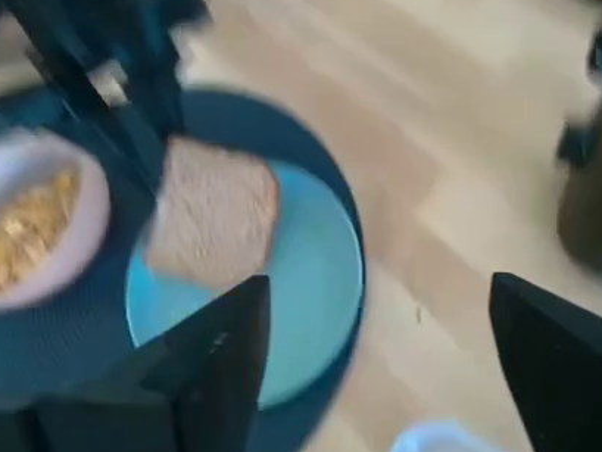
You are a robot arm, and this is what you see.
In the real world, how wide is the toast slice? 8.6 cm.
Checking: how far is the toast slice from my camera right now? 35.7 cm.
